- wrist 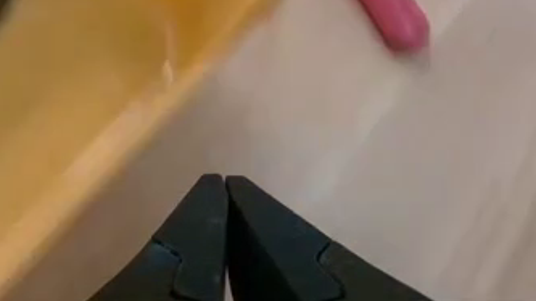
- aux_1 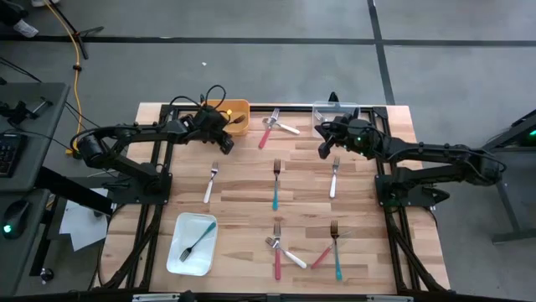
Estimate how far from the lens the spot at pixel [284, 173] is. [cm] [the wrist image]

18.0

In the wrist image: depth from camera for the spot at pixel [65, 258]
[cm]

15.1

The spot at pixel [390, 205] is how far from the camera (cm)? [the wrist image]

18.9

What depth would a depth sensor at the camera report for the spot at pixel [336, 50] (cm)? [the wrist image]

20.0

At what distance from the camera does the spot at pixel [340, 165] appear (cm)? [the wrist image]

18.7

